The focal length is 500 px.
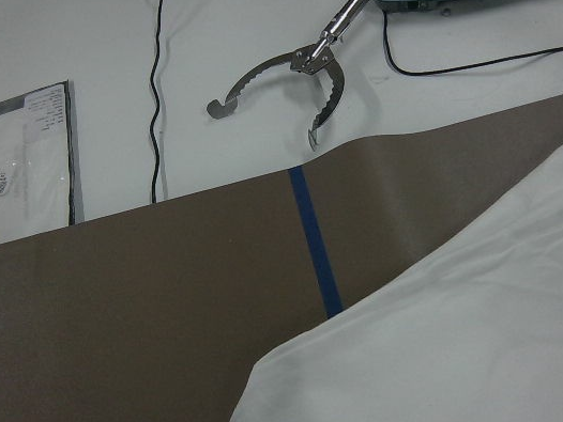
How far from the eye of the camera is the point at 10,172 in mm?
558

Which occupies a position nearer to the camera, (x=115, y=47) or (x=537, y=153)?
(x=537, y=153)

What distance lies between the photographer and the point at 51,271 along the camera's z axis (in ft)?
1.15

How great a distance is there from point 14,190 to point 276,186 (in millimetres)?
337

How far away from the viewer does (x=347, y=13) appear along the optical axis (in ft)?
1.80

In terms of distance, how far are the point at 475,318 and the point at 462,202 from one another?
8.0 cm

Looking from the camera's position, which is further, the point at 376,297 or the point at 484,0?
the point at 484,0

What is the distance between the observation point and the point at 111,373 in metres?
0.30

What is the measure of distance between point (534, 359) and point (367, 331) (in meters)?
0.09

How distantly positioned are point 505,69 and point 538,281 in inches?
12.43

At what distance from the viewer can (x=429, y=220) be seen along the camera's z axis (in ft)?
1.05

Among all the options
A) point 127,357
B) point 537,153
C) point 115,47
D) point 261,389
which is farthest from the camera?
point 115,47

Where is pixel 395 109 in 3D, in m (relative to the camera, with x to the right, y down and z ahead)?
(0.119, -0.106, 0.515)

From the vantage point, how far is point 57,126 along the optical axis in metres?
0.59

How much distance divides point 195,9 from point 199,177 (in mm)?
293

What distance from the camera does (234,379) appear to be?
286mm

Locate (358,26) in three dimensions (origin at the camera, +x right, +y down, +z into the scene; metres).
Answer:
(0.092, -0.223, 0.599)

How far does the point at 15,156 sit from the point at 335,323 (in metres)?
0.45

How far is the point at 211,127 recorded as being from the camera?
54.8cm

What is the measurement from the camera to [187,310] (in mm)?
316

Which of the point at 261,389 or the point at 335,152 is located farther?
the point at 335,152

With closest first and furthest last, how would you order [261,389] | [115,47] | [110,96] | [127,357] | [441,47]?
1. [261,389]
2. [127,357]
3. [441,47]
4. [110,96]
5. [115,47]

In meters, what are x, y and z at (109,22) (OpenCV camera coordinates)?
(-0.236, -0.259, 0.692)
